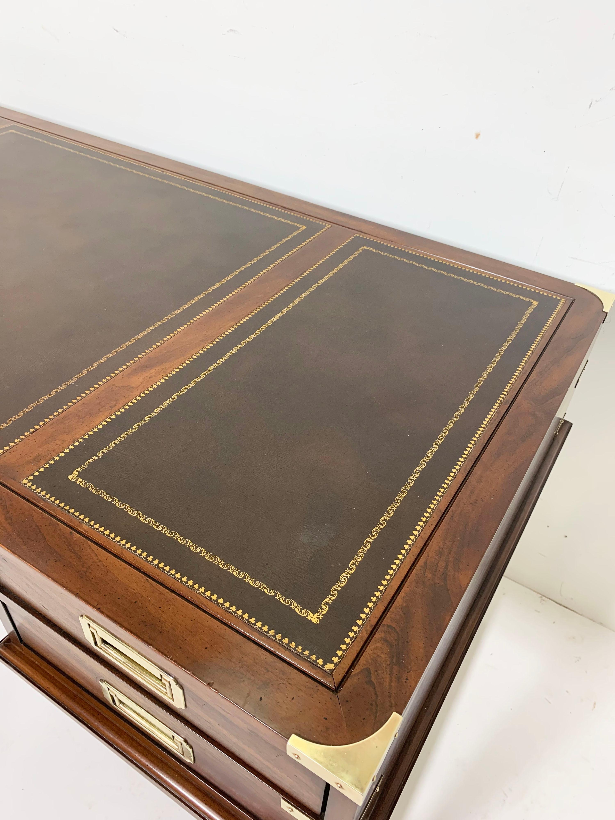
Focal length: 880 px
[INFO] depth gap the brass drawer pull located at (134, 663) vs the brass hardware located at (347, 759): 5.1 inches
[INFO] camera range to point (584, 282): 36.9 inches
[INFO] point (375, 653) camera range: 23.2 inches
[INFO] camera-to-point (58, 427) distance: 28.1 inches
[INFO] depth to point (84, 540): 25.2 inches
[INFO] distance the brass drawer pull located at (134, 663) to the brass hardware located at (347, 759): 8.0 inches
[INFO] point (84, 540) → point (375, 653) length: 8.8 inches
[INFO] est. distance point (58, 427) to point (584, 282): 22.1 inches
